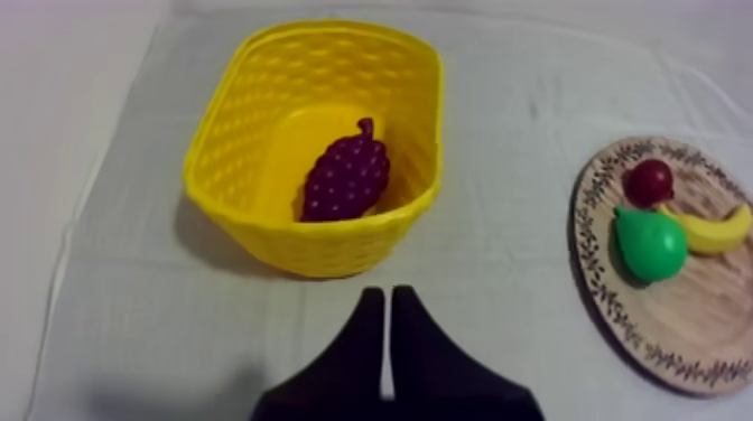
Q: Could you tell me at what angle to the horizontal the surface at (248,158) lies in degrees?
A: 75 degrees
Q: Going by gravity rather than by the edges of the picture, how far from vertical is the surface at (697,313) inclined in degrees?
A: 88 degrees
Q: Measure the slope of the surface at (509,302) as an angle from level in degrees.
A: 0 degrees
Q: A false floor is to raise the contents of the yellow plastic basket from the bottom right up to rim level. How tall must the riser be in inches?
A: 4.4 in
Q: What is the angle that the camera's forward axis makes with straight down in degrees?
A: 31 degrees
